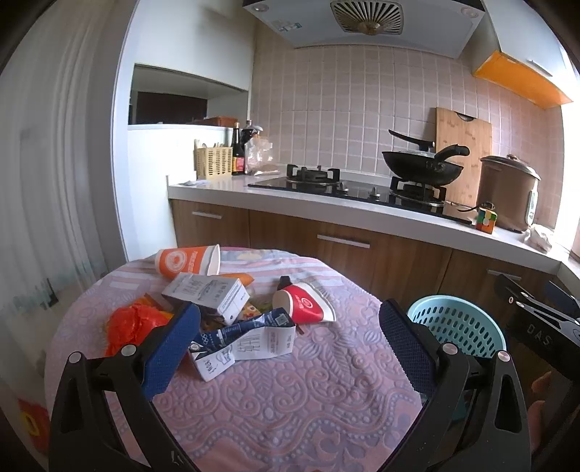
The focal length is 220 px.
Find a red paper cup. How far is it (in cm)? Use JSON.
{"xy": [304, 303], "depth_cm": 31.2}
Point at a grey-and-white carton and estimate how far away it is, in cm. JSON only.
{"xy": [208, 294], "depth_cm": 26.9}
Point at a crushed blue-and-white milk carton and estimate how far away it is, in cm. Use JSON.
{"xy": [243, 343], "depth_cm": 23.8}
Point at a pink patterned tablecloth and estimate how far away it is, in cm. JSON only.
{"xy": [290, 399], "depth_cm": 20.4}
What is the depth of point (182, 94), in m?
0.992
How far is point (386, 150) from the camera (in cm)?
94.2
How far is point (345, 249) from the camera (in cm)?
58.8
